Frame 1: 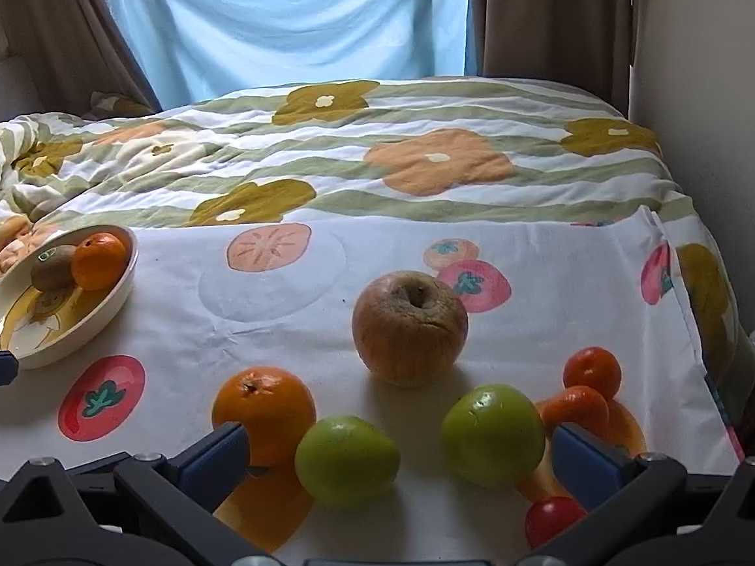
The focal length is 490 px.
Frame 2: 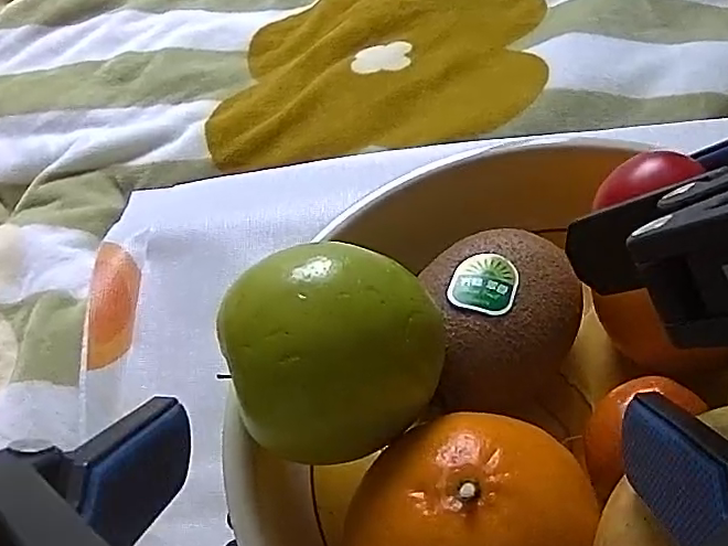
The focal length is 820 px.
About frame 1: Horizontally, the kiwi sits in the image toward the left.
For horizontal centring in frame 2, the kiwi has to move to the left.
